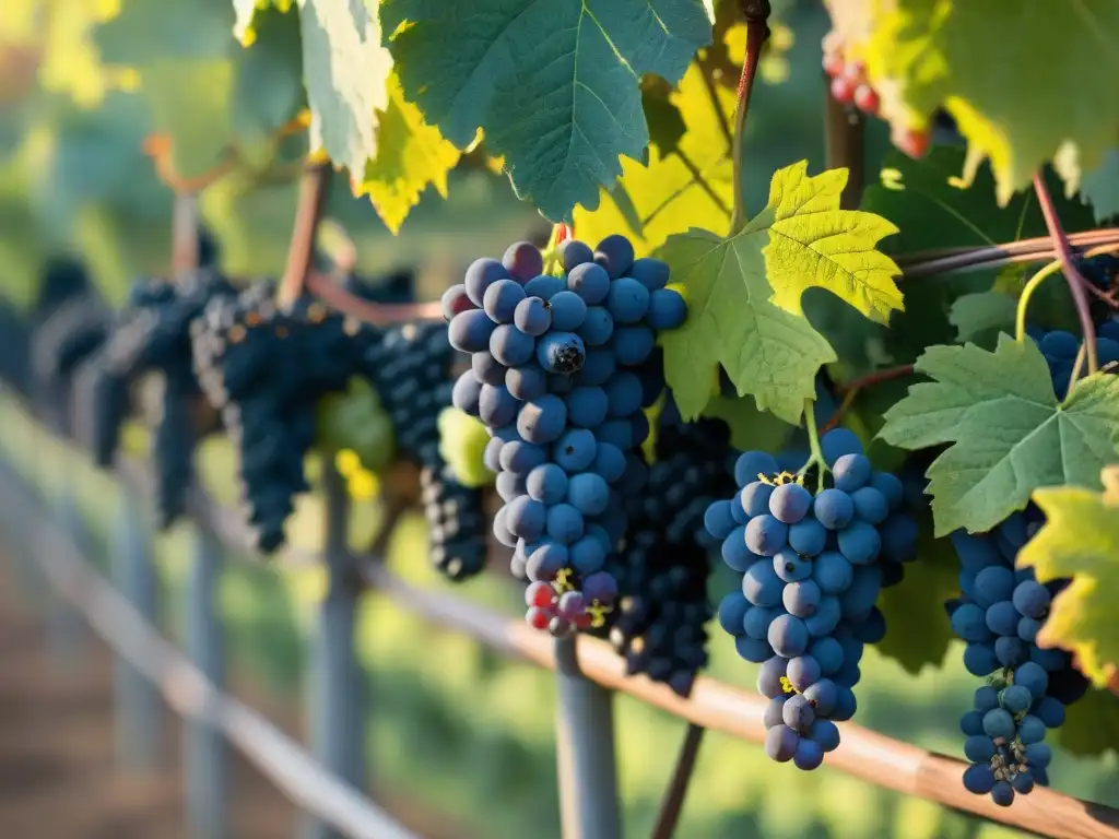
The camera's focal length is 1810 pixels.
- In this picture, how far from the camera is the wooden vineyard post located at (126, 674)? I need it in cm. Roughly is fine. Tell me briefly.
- That's 296 centimeters.
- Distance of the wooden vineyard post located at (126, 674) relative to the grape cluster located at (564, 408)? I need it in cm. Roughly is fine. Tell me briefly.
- About 235 centimeters.
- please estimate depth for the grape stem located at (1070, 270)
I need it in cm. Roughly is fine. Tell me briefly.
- Maybe 72 centimeters.
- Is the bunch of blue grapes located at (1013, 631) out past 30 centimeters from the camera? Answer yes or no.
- yes
